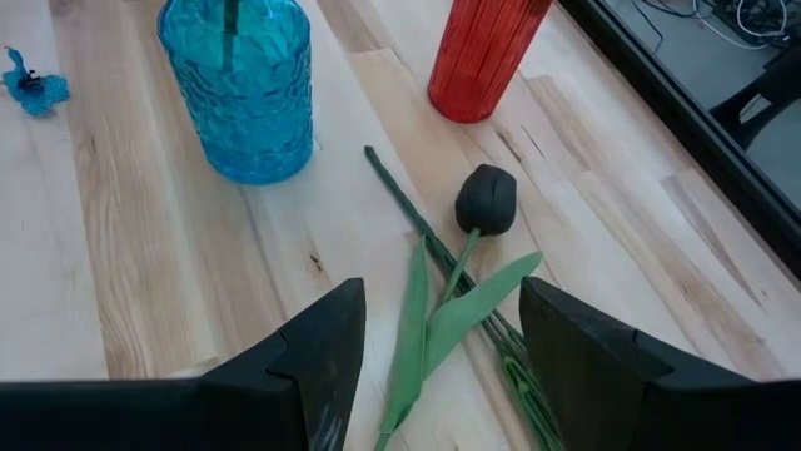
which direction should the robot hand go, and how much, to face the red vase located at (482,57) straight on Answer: right: 0.035 meters and up: 0.067 meters
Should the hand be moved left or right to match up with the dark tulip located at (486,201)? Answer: right
